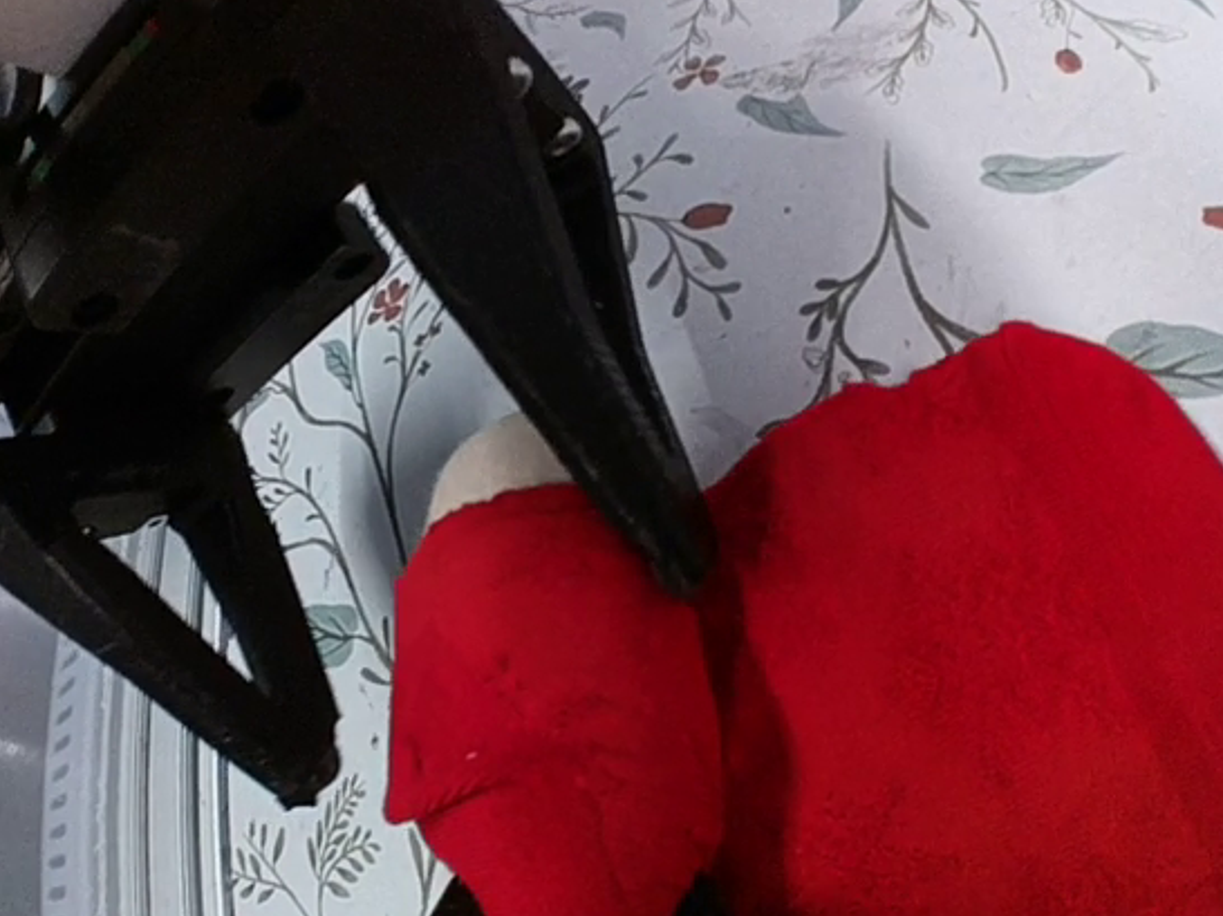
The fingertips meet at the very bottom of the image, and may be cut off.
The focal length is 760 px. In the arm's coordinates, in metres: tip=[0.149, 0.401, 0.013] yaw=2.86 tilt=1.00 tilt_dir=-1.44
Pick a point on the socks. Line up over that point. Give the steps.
Socks: pixel (570, 744)
Spot straight below the gripper: (582, 902)
Offset right in the picture ≈ 0.011 m
Offset up in the picture ≈ 0.020 m
Picture right, in the arm's axes = (cos(yaw), sin(yaw)) = (cos(2.86), sin(2.86)) = (-0.961, 0.278)
Picture up, in the arm's axes = (-sin(yaw), cos(yaw)) = (-0.278, -0.961)
Move = offset right * picture right + offset up * picture up = 0.011 * (-0.961, 0.278) + 0.020 * (-0.278, -0.961) = (-0.016, -0.016) m
Goal = tip + move = (0.149, 0.401) + (-0.016, -0.016) = (0.133, 0.385) m
Length of the move = sqrt((-0.016)^2 + (-0.016)^2) = 0.023 m
Lined up before the move (within 0.02 m)? 0.023 >= 0.02, so no
